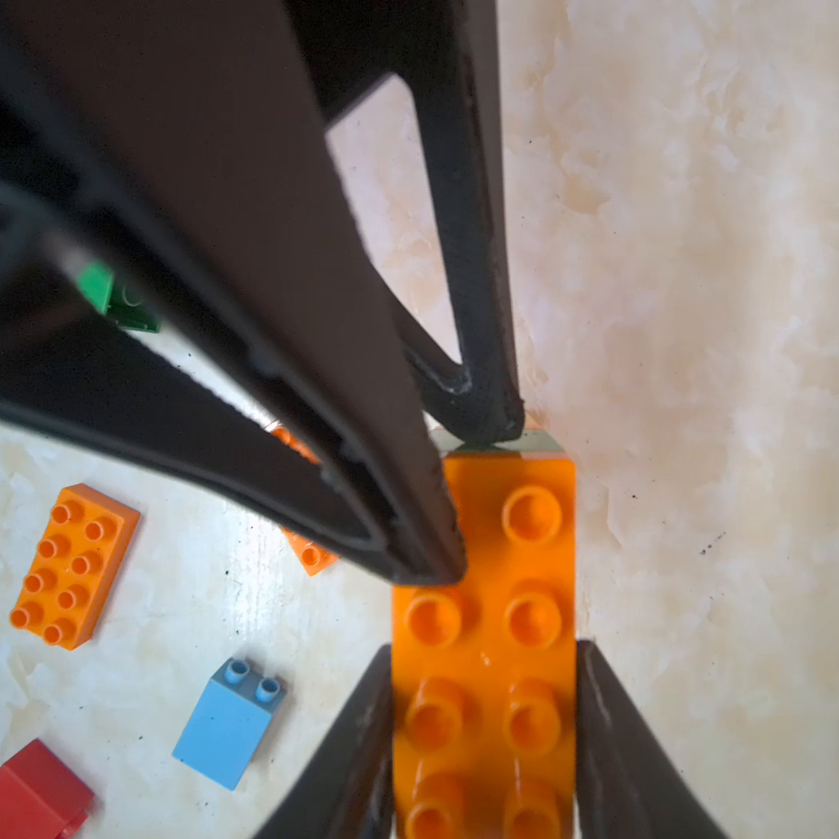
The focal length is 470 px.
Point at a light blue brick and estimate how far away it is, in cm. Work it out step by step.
Pixel: (238, 703)
Edge pixels: (197, 703), (261, 739)
Size in the image = √((261 − 197)² + (739 − 703)²) = 73 px
Actual size ≈ 3.2 cm
Distance from the camera = focal length × actual size / size in the image = 470 × 3.2 / 73 = 20.6 cm
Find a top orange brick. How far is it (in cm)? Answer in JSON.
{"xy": [84, 540], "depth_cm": 21.3}
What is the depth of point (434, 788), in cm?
8.0
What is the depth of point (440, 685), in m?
0.082
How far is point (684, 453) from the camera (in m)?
0.218
